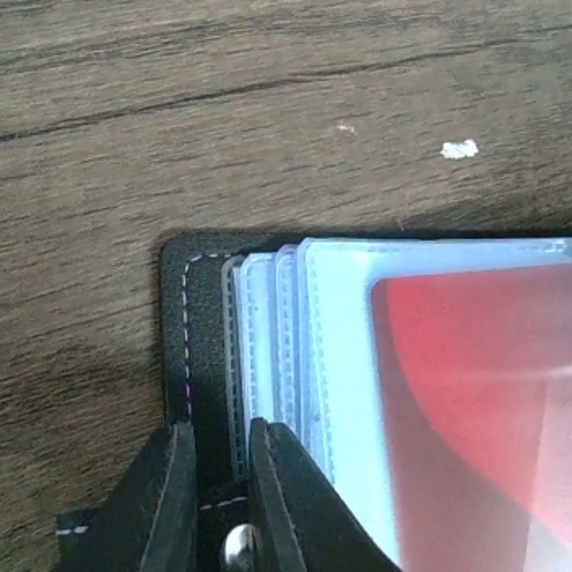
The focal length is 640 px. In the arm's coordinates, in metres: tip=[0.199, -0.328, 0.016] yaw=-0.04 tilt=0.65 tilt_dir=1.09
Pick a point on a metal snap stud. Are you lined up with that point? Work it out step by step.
Metal snap stud: pixel (241, 548)
Spot straight below the gripper: (214, 458)
Gap right in the picture ≈ 0.004 m
Gap up in the picture ≈ -0.013 m
Picture right, in the arm's axes = (cos(yaw), sin(yaw)) = (cos(-0.04), sin(-0.04)) = (0.999, -0.040)
Picture up, in the arm's axes = (-sin(yaw), cos(yaw)) = (0.040, 0.999)
Move = gap right × picture right + gap up × picture up = 0.004 × (0.999, -0.040) + (-0.013) × (0.040, 0.999) = (0.003, -0.013) m
Target = tip + move = (0.199, -0.328) + (0.003, -0.013) = (0.202, -0.341) m
Distance to move = √(0.003² + (-0.013)²) = 0.013 m
Lined up (within 0.02 m)? 0.013 < 0.02, so yes
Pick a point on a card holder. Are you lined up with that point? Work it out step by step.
Card holder: pixel (199, 324)
Spot straight below the gripper: (214, 458)
Gap right in the picture ≈ -0.002 m
Gap up in the picture ≈ 0.021 m
Picture right, in the arm's axes = (cos(yaw), sin(yaw)) = (cos(-0.04), sin(-0.04)) = (0.999, -0.040)
Picture up, in the arm's axes = (-sin(yaw), cos(yaw)) = (0.040, 0.999)
Move = gap right × picture right + gap up × picture up = -0.002 × (0.999, -0.040) + 0.021 × (0.040, 0.999) = (-0.001, 0.021) m
Target = tip + move = (0.199, -0.328) + (-0.001, 0.021) = (0.198, -0.307) m
Distance to move = √((-0.001)² + 0.021²) = 0.021 m
Lined up (within 0.02 m)? 0.021 ≥ 0.02, so no
